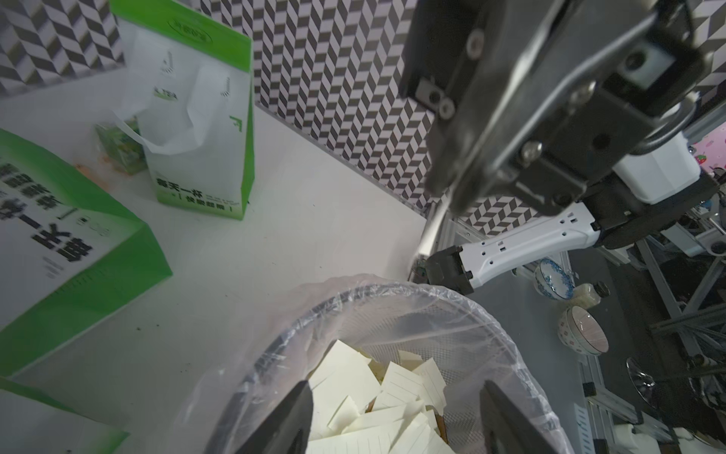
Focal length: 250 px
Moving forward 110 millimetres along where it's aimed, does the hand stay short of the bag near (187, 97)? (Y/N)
Y

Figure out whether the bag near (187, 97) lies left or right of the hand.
left

